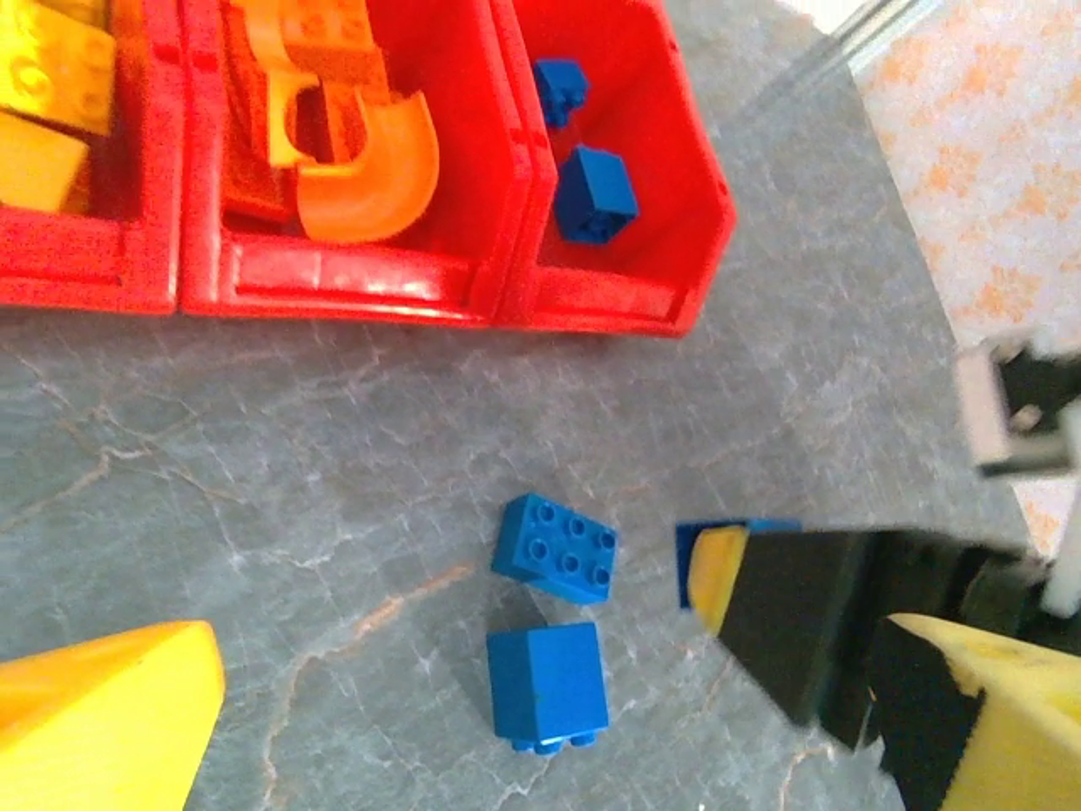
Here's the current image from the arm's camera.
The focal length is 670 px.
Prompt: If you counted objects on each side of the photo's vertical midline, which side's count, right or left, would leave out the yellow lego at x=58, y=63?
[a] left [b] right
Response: b

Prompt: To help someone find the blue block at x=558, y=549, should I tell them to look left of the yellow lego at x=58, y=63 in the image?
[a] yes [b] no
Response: b

